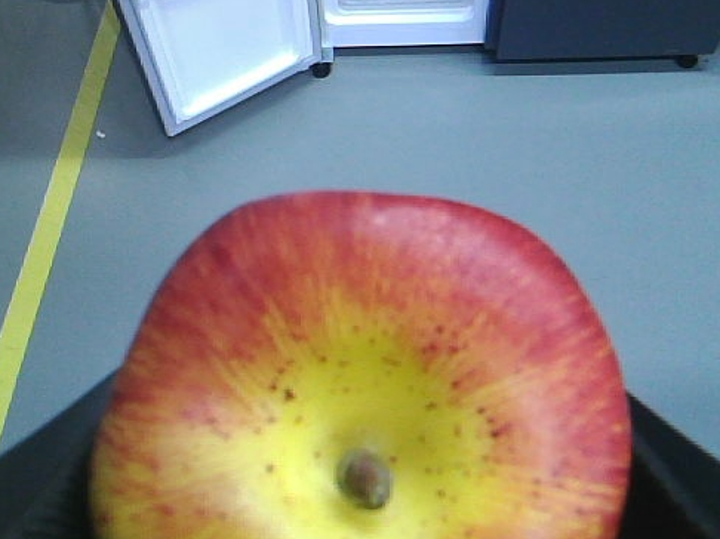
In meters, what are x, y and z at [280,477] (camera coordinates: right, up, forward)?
(-0.009, -0.024, 0.085)

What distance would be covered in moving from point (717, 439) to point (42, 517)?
1265 mm

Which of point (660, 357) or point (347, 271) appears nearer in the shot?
point (347, 271)

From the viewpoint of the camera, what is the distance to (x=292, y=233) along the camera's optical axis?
9.4cm

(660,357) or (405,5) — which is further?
(405,5)

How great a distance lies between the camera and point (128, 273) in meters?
1.371

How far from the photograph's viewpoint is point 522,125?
60.36 inches

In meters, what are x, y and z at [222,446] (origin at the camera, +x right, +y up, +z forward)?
(-0.016, -0.020, 0.084)

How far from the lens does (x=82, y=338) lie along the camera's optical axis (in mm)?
1302

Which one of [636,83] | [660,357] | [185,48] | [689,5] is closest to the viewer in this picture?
[660,357]

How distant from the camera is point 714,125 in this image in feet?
4.961

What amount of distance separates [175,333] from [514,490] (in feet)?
0.144

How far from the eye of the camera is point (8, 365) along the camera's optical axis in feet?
4.206

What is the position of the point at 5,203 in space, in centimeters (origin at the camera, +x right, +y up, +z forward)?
(-71.0, 13.3, 147.3)

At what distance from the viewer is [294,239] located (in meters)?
0.093

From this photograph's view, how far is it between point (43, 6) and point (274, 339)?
200.0cm

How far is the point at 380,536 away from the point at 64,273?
1407 mm

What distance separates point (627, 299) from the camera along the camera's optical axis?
130.2 centimetres

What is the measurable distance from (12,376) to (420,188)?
0.827 m

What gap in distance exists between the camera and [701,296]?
130.0cm

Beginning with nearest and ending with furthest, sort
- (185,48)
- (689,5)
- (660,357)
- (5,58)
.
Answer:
(660,357) → (185,48) → (689,5) → (5,58)

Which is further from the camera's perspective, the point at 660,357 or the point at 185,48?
the point at 185,48

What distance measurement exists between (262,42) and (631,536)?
57.99 inches
